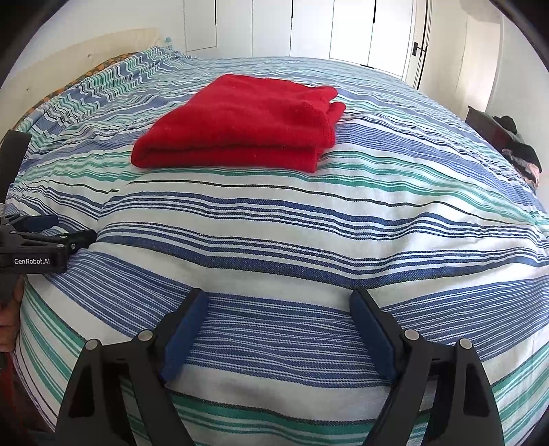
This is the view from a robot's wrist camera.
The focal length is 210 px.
the camera and pixel x=252, y=317 less than 20 centimeters apart? Yes or no?
yes

Is pixel x=450, y=155 out past 40 centimeters from the camera? Yes or no?
no

At what distance from the camera does pixel x=143, y=95 appear in centimetres? Number only.
45.9

How far off is pixel x=212, y=298 from whoever took this picture in centimetres? Number only.
9.7

